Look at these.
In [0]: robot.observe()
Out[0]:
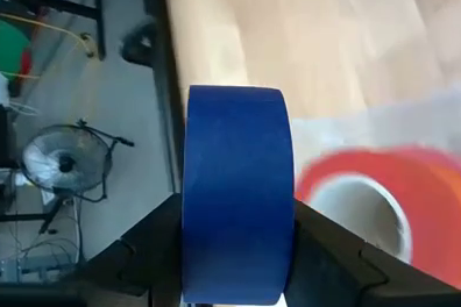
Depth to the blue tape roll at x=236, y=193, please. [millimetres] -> 84
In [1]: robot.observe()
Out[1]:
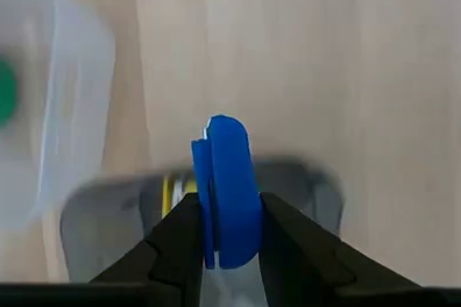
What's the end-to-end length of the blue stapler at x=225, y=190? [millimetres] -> 41
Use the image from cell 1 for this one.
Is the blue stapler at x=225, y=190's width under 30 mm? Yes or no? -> Yes
